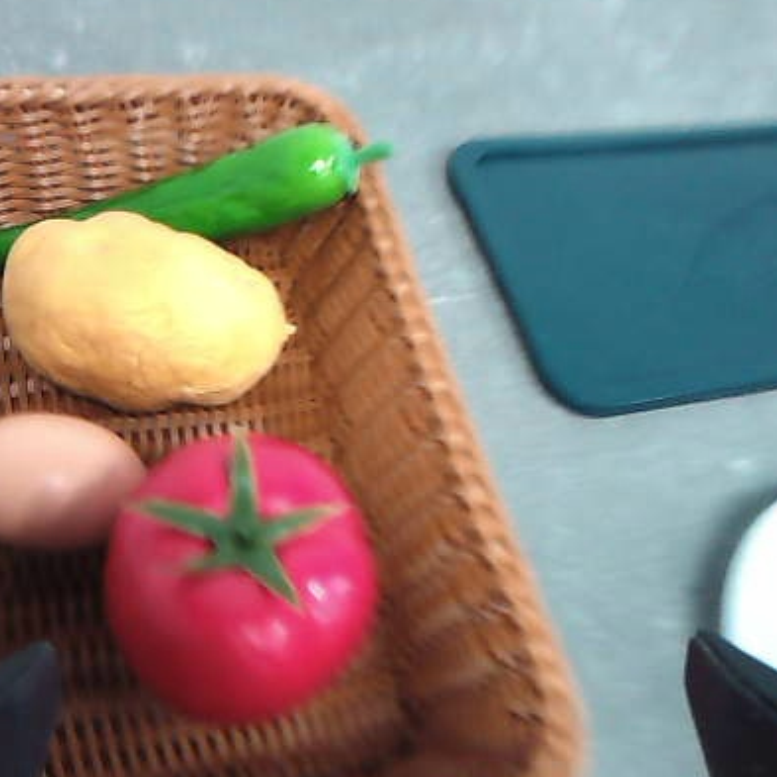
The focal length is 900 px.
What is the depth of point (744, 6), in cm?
58.1
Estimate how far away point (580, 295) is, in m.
0.420
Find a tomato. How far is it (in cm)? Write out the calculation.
Pixel: (240, 582)
Edge pixels: (162, 459), (314, 692)
Apparent span = √((314 - 162)² + (692 - 459)²) = 278 px
Real span ≈ 7.9 cm
Depth = focal length × real span / apparent span = 900 × 7.9 / 278 = 25.6 cm
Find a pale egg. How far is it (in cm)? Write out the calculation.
Pixel: (42, 477)
Edge pixels: (36, 545), (53, 414)
Apparent span = √((53 - 36)² + (545 - 414)²) = 132 px
Real span ≈ 4.1 cm
Depth = focal length × real span / apparent span = 900 × 4.1 / 132 = 28.0 cm
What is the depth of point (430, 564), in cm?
29.2
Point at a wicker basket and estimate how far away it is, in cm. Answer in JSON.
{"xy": [463, 546], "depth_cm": 28.1}
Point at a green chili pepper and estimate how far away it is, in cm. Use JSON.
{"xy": [184, 198], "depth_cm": 33.8}
